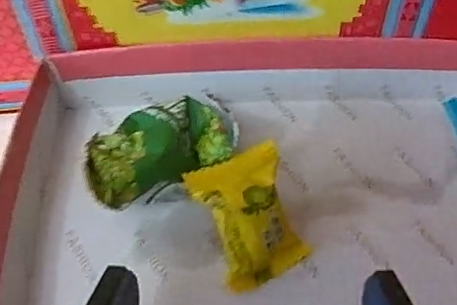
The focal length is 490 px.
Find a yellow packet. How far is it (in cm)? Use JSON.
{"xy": [252, 226], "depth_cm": 15.3}
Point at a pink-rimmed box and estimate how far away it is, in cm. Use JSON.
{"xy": [6, 215], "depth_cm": 15.4}
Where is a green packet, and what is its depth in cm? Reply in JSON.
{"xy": [149, 147], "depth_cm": 15.7}
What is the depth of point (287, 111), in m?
0.207
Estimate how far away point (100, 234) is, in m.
0.173
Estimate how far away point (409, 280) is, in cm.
16.4
